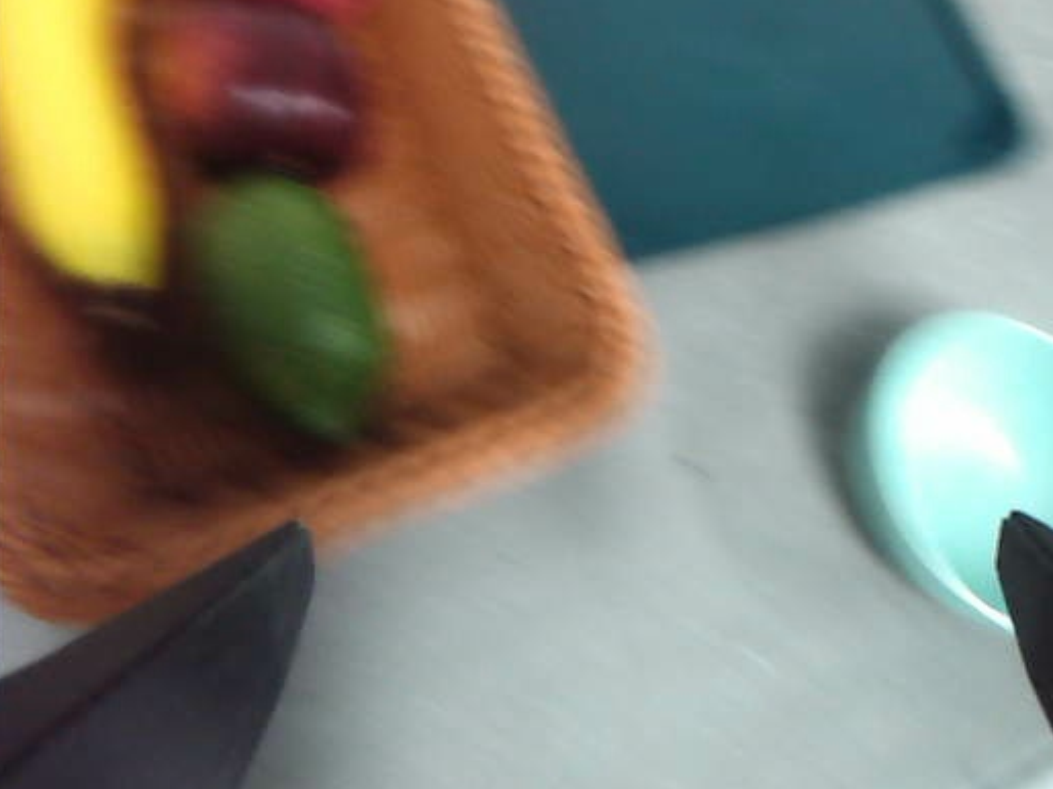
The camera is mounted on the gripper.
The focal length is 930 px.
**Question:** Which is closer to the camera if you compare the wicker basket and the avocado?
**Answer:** The avocado

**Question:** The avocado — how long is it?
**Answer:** Roughly 9.1 cm

